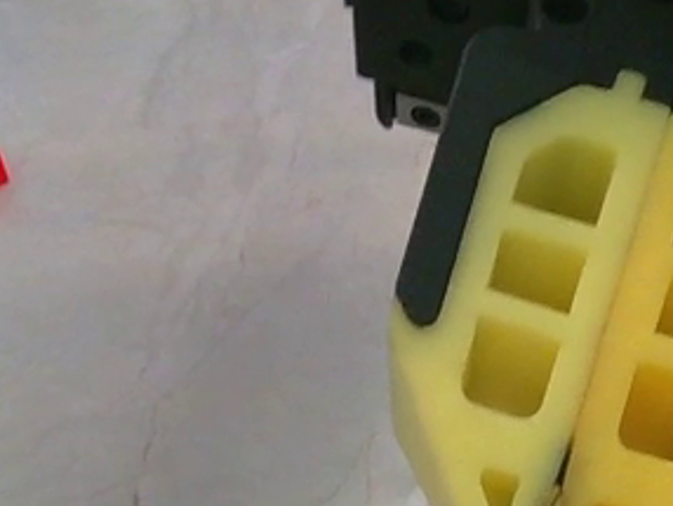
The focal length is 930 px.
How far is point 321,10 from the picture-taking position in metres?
0.630

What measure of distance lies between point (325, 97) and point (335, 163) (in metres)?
0.069

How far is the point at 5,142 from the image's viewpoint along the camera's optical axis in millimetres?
520

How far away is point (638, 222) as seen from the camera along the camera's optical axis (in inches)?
4.18

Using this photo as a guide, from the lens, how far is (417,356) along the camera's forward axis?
107 millimetres

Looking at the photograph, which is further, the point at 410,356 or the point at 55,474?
the point at 55,474

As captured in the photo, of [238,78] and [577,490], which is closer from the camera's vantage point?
[577,490]

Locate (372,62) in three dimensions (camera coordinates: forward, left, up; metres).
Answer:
(0.154, -0.006, 0.031)

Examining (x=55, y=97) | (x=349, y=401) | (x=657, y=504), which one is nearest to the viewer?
(x=657, y=504)

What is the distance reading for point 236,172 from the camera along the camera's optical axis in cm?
48.5

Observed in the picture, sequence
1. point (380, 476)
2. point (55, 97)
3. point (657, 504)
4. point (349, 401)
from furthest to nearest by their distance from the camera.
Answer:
point (55, 97) → point (349, 401) → point (380, 476) → point (657, 504)

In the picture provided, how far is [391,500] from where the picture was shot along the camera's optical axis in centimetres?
32.0

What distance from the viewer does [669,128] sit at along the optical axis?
10.8cm

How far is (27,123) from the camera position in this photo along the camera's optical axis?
535 mm

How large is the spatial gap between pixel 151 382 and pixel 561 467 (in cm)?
28.8

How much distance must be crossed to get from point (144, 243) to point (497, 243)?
1.155ft

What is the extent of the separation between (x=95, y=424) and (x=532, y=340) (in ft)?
0.919

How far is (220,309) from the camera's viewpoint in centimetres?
40.4

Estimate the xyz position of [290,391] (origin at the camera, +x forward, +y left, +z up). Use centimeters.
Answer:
(36.4, 1.8, -5.5)

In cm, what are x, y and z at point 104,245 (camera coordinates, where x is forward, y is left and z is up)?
(44.3, 10.8, 0.2)

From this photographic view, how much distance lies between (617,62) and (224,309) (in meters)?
0.307

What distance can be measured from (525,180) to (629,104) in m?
0.015

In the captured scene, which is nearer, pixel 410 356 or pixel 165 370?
pixel 410 356
